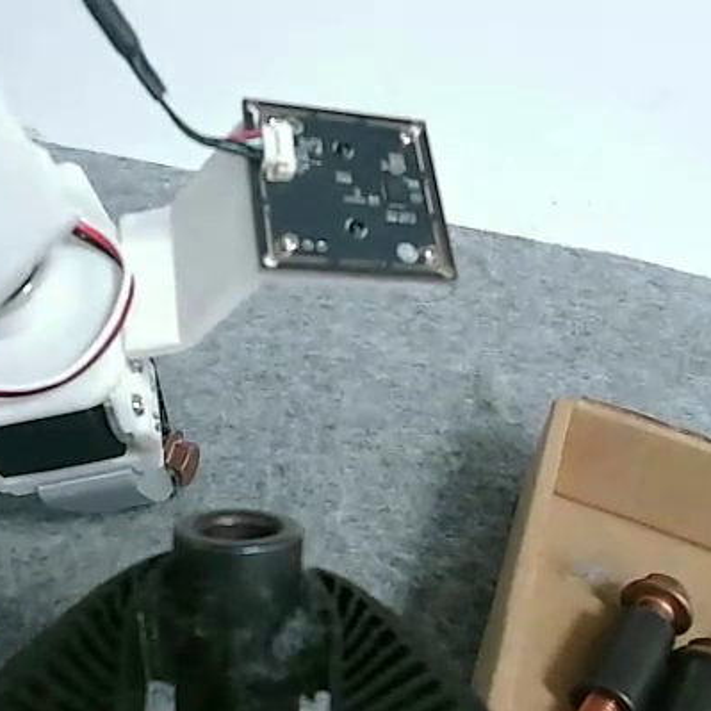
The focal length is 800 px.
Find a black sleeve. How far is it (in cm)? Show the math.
Location: (236, 660)
Edge pixels: (158, 663), (328, 623)
Size in the image = sqrt((328 - 158)^2 + (663 - 623)^2) = 175 px
Physical size ≈ 2.4 cm
Distance from the camera = focal length * physical size / size in the image = 800 * 2.4 / 175 = 11.0 cm
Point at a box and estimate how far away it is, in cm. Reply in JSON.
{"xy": [581, 453], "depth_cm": 27.0}
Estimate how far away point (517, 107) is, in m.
0.398
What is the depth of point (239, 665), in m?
0.107
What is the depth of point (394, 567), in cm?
25.1
